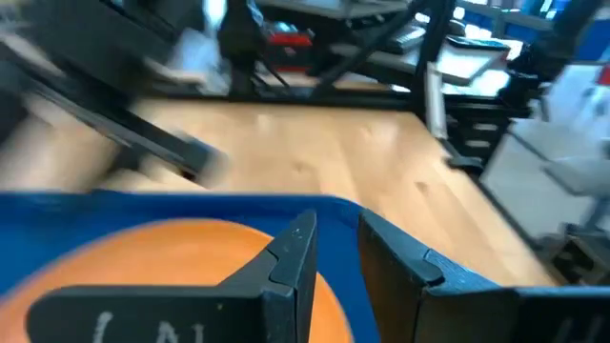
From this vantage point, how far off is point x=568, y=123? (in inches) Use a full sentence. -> Point x=568, y=123 is at a depth of 103.7 inches.
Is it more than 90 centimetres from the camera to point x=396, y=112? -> No
